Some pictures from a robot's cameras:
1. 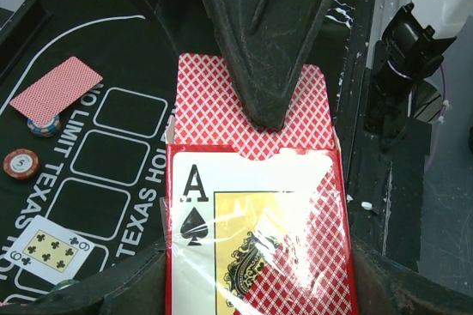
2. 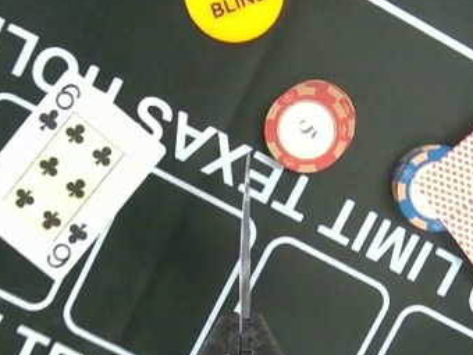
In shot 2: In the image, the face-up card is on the left.
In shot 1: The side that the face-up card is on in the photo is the left.
